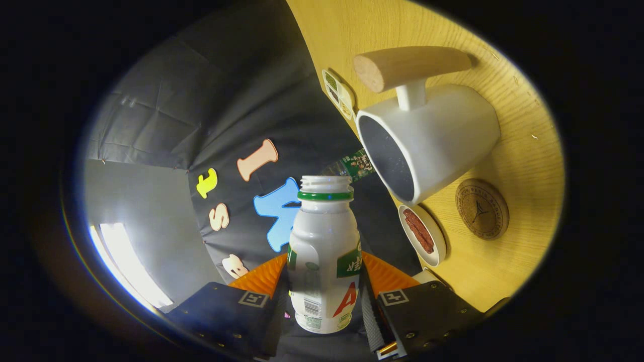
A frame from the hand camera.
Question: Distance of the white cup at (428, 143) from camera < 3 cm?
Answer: No.

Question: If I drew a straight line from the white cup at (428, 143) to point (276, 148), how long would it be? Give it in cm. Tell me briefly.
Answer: I'd say 87.9 cm.

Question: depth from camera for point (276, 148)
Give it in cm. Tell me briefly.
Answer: Roughly 85.1 cm from the viewpoint.

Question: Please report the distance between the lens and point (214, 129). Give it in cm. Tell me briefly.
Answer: 88.6 cm.

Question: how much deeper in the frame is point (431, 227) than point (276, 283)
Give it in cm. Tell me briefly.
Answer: It's 16.9 cm farther away.

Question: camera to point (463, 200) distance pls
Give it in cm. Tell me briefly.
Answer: Depth: 16.4 cm.

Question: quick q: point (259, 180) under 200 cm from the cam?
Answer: Yes.

